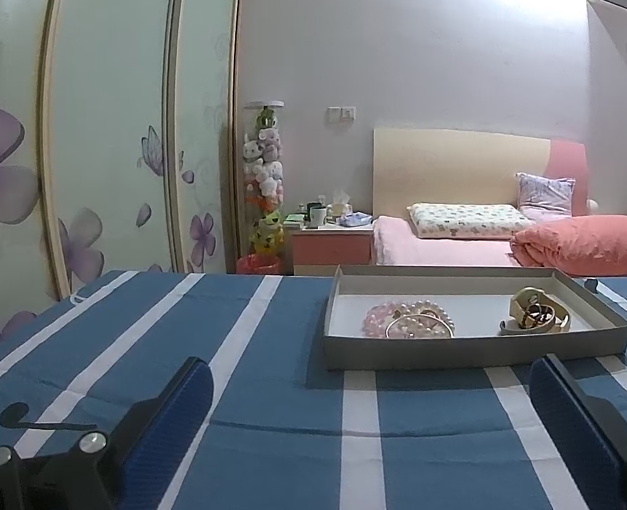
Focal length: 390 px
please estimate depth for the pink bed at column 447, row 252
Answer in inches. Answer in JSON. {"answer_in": 66.5}
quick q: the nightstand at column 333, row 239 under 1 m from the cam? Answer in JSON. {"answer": false}
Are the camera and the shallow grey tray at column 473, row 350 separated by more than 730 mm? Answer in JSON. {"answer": false}
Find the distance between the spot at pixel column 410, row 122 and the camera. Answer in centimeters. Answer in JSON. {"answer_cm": 223.6}
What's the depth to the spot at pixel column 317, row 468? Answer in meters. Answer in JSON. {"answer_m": 0.229}
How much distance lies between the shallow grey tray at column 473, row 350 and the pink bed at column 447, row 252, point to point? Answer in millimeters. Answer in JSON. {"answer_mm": 1449}
